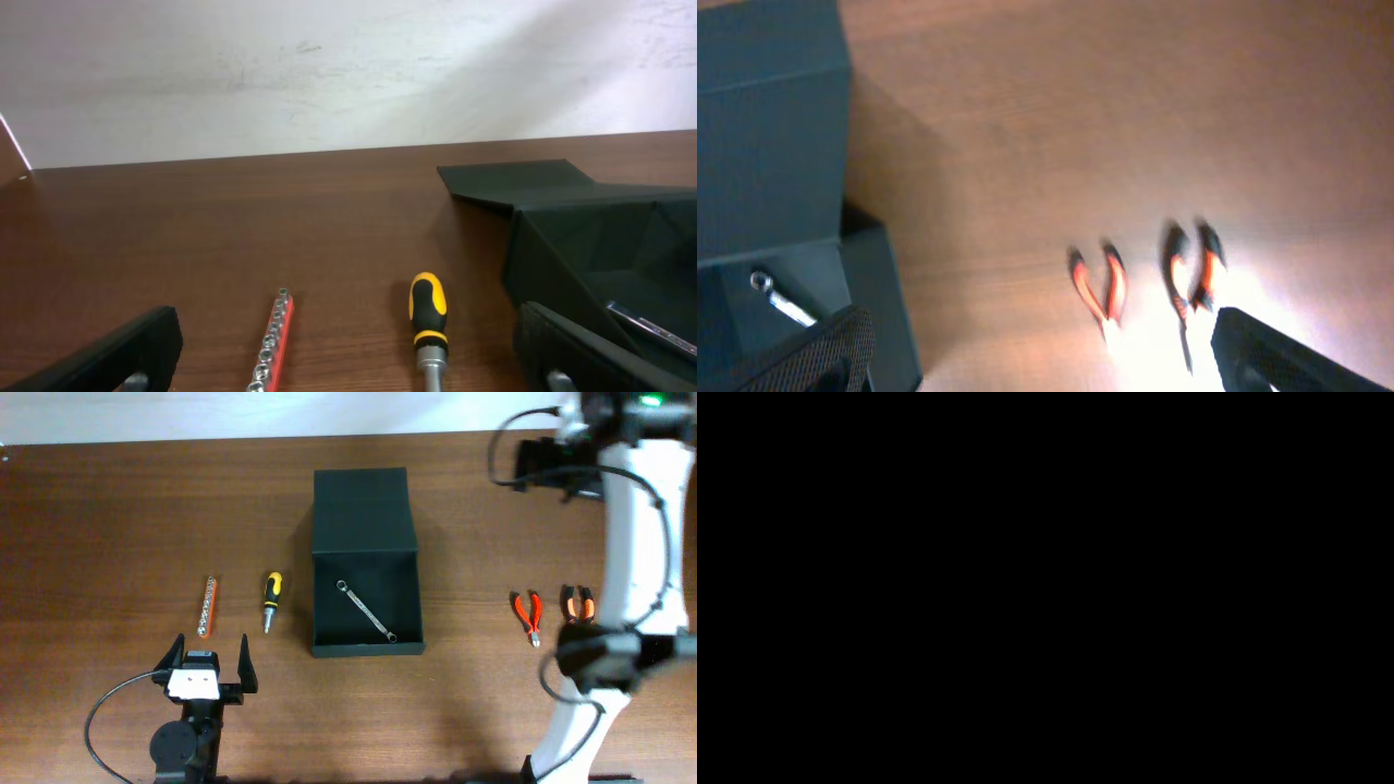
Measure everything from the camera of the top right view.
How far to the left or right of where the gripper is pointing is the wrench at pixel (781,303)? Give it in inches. Seen from the wrist camera, the wrench at pixel (781,303) is offset from the fingertips by 11.0 inches left.
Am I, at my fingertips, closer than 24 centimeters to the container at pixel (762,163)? no
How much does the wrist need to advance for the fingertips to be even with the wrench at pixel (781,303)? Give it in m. Moving straight along its axis, the tool tip reaches the level of the wrench at pixel (781,303) after 0.218 meters.
